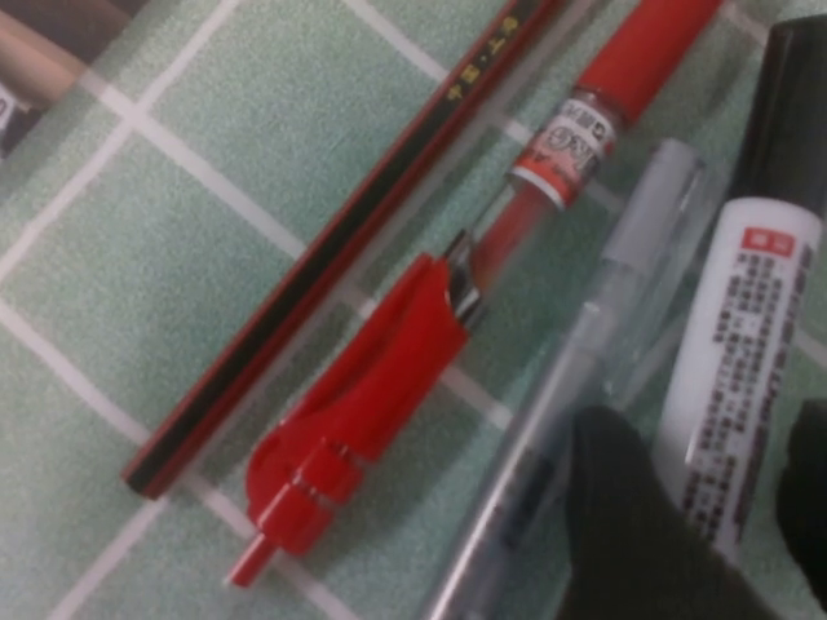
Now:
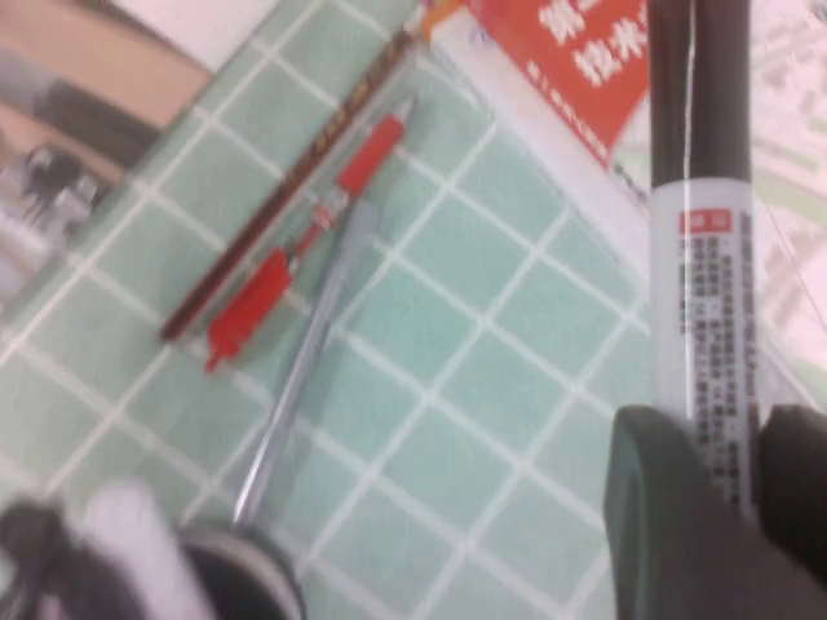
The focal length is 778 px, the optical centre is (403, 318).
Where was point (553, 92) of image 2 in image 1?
out of view
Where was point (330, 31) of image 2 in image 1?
out of view
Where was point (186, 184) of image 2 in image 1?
[216, 98]
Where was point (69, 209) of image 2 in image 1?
out of view
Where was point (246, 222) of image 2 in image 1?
[352, 191]
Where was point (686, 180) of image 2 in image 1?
out of view
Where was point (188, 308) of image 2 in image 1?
[203, 404]
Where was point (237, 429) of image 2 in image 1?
out of view
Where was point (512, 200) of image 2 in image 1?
out of view
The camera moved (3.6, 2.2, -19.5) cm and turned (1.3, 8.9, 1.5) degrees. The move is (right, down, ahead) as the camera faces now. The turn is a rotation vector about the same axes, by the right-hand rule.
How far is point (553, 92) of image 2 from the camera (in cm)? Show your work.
Same point in image 1: out of view, so can't triangulate
Depth ~ 32.6 cm
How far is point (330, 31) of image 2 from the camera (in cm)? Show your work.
Same point in image 1: out of view, so can't triangulate
Depth ~ 34.5 cm
